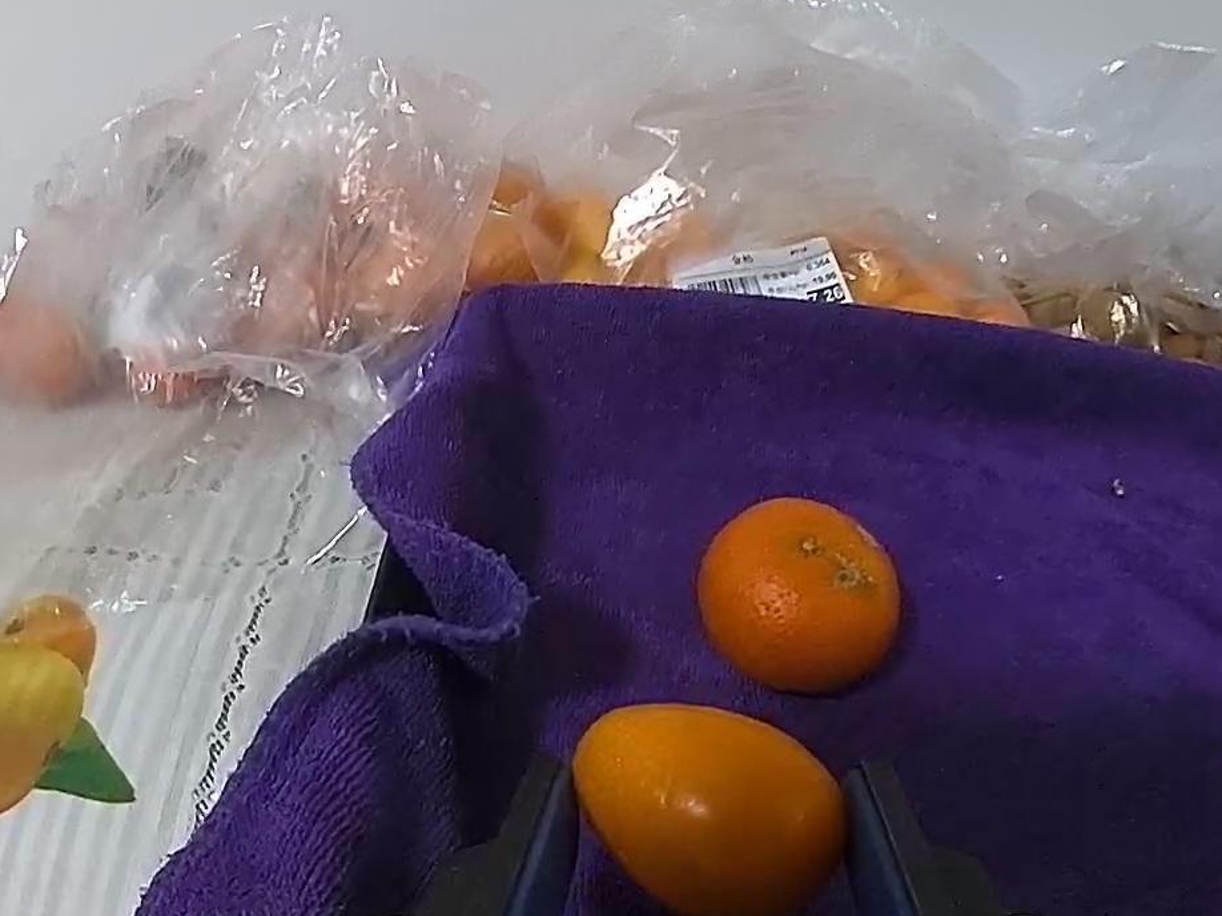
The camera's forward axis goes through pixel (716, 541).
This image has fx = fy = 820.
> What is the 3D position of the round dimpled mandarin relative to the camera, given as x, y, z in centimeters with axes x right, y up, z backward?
(1.7, -0.4, -15.4)
